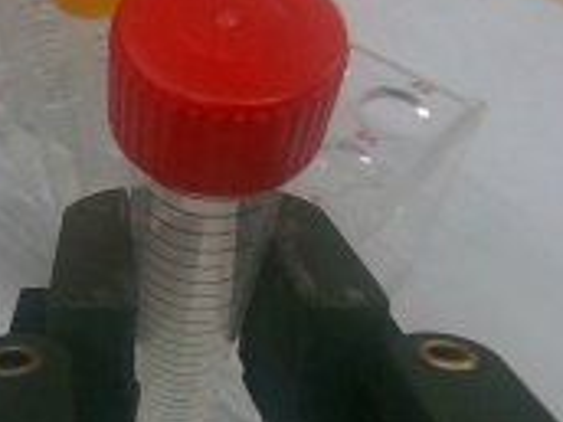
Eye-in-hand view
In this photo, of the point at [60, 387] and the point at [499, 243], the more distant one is the point at [499, 243].
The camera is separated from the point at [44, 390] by 6.3 cm.
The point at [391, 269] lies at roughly 23.8 cm from the camera.
